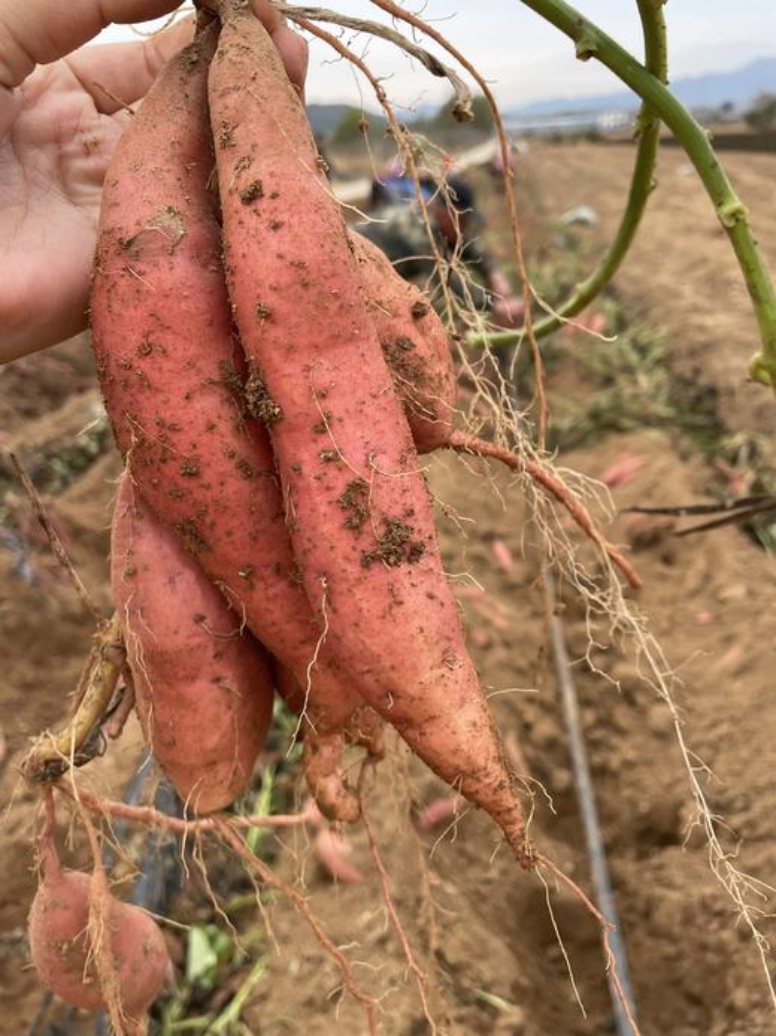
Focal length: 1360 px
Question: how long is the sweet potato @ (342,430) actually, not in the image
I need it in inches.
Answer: Maybe 9.5 inches.

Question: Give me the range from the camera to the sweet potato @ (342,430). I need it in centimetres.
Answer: Its depth is about 36.4 centimetres.

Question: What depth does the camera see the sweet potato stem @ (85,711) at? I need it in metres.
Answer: About 0.407 metres.

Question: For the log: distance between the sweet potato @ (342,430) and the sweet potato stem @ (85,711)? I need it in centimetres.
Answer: That's roughly 12.0 centimetres.

